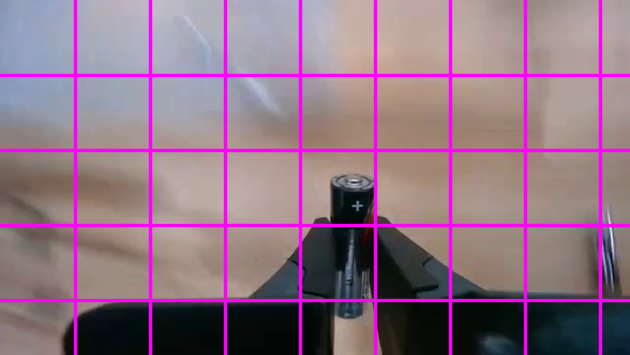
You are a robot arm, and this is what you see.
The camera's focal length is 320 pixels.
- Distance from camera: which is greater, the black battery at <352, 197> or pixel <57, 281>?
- Pixel <57, 281>
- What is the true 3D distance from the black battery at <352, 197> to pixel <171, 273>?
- About 280 mm
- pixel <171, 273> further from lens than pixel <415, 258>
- Yep
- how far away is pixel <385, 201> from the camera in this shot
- About 245 mm
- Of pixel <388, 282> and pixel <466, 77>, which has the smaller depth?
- Pixel <388, 282>
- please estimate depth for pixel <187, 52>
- About 320 mm
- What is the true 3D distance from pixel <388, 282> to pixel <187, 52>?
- About 329 mm
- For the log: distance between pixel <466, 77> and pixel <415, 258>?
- About 200 mm
